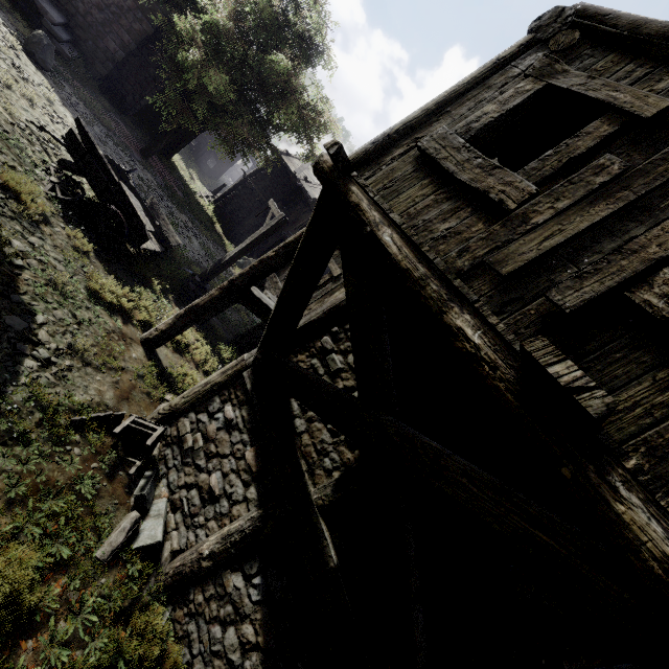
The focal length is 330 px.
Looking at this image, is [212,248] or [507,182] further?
[212,248]

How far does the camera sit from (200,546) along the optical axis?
4695mm

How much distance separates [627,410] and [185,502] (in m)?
5.59

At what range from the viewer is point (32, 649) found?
3.08 metres

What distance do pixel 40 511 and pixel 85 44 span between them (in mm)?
23426

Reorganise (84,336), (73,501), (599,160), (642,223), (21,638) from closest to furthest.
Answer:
(642,223)
(599,160)
(21,638)
(73,501)
(84,336)

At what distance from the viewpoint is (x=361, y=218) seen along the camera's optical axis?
10.5 ft

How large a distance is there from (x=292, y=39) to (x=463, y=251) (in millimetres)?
16437

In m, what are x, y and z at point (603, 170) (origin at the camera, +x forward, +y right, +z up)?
(2.53, 2.04, 1.24)

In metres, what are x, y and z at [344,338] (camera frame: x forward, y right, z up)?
(5.42, 0.16, -0.06)

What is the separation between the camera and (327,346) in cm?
538

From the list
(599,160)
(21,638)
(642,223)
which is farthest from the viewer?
(21,638)

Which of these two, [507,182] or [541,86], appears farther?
[541,86]

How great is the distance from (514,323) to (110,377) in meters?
6.54

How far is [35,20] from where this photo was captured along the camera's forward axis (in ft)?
48.0

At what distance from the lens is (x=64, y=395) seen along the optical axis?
4.91 meters

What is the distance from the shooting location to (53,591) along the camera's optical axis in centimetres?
349

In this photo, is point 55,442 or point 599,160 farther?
point 55,442

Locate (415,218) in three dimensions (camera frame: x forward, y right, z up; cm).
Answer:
(306, 74, 106)

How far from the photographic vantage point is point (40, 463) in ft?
13.4

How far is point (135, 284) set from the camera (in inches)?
340

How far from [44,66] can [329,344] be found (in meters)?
16.0

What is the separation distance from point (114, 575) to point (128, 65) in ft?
82.1
